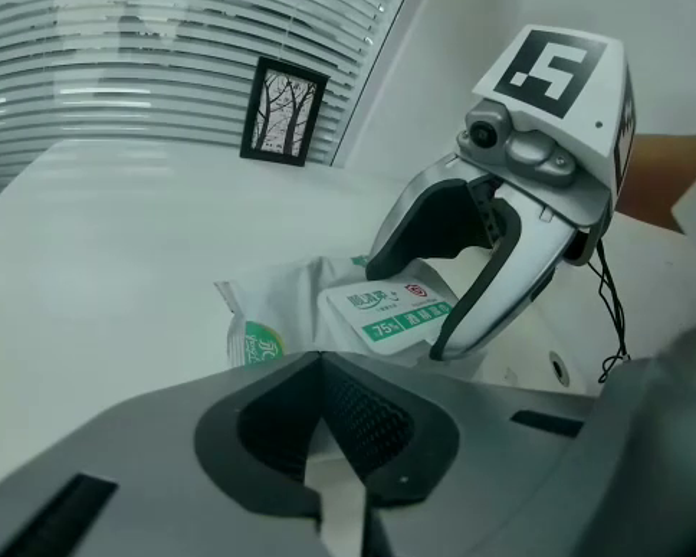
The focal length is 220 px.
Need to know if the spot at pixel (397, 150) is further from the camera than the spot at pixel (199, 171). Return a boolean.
true
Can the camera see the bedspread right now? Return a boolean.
false
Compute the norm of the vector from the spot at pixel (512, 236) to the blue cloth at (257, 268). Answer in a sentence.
No blue cloth in view, so I can't say.
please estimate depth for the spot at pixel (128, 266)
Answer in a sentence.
It's about 12.2 cm away.
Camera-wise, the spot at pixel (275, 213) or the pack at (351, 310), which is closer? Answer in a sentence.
The pack at (351, 310) is closer.
